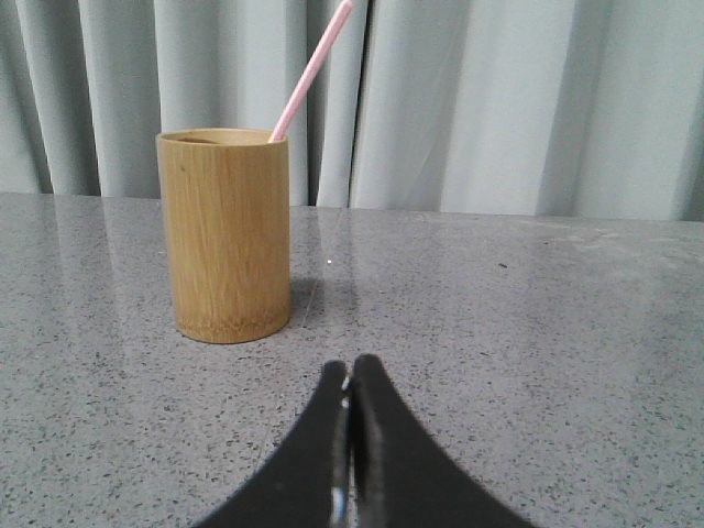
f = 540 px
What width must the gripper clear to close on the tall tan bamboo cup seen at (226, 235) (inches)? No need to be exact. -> 3 inches
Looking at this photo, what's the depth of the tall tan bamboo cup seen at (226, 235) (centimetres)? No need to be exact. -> 32 centimetres
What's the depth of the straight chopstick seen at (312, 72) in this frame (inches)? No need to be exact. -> 14 inches
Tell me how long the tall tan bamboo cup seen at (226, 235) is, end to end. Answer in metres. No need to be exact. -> 0.15 metres
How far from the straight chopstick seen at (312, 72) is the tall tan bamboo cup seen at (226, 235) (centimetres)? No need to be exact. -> 12 centimetres
